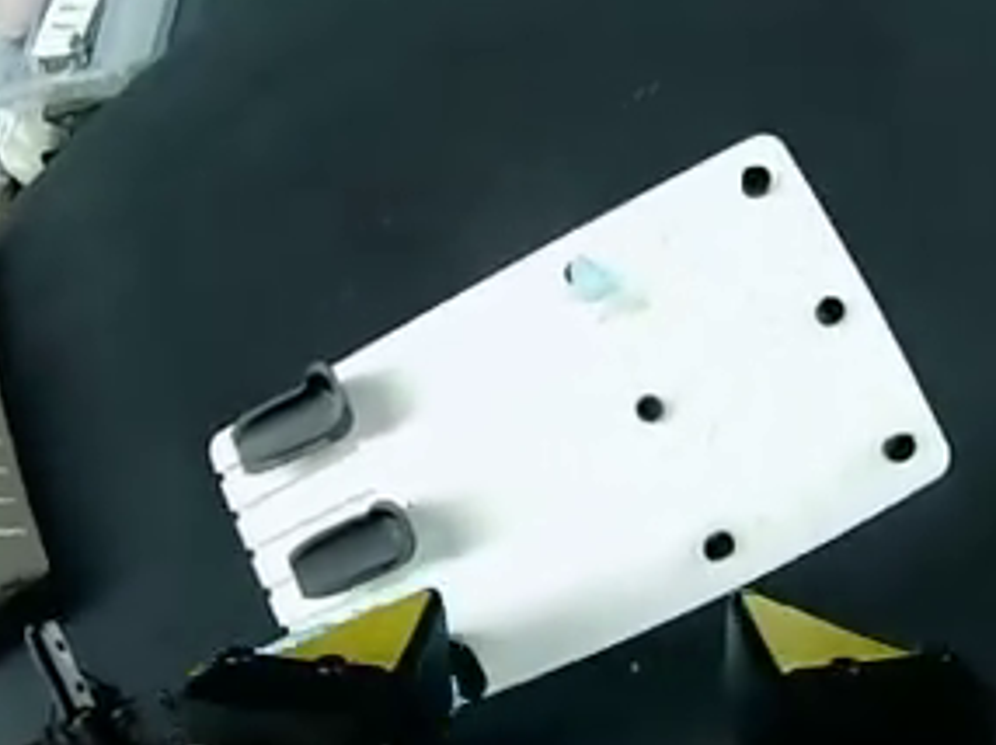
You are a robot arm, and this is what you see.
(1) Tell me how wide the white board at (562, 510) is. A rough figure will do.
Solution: 159 millimetres
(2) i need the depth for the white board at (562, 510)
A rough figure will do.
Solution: 290 millimetres
